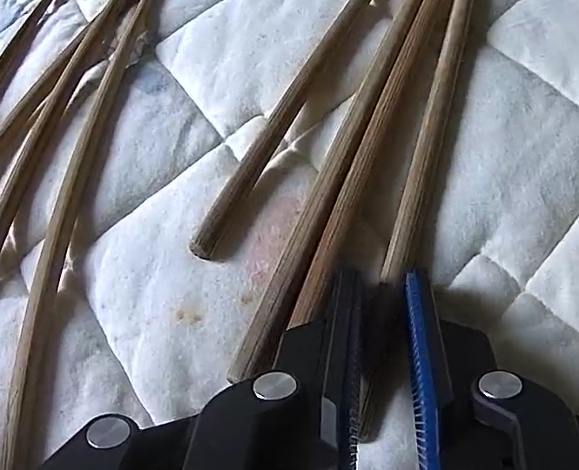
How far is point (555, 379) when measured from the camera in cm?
11.0

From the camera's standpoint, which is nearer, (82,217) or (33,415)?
(33,415)

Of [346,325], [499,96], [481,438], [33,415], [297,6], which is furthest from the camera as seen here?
[297,6]

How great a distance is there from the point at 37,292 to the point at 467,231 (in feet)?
0.397

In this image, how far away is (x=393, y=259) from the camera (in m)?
0.130

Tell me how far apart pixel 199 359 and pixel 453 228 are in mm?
73

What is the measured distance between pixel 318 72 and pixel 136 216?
0.074m

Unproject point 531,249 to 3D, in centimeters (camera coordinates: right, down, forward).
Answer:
(6.2, 0.5, 12.8)

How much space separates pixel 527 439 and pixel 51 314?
128 millimetres

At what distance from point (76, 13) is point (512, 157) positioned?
0.205 metres

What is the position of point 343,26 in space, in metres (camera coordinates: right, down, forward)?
(0.018, -0.073, 0.178)

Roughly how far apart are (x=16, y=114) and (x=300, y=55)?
0.115 meters

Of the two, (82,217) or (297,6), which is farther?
(297,6)

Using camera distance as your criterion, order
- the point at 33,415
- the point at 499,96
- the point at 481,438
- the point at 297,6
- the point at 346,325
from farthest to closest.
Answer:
the point at 297,6
the point at 499,96
the point at 33,415
the point at 346,325
the point at 481,438

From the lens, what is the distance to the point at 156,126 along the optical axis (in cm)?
17.5

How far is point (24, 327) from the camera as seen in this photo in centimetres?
13.9

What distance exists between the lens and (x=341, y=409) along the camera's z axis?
0.262 ft

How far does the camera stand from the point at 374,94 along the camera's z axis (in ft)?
0.521

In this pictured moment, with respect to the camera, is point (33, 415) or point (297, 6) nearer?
point (33, 415)

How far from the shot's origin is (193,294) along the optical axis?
0.139 m

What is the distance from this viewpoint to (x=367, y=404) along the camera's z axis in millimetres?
117

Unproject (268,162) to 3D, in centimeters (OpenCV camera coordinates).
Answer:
(-0.6, -2.1, 15.6)

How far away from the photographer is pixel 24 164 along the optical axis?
0.565 feet
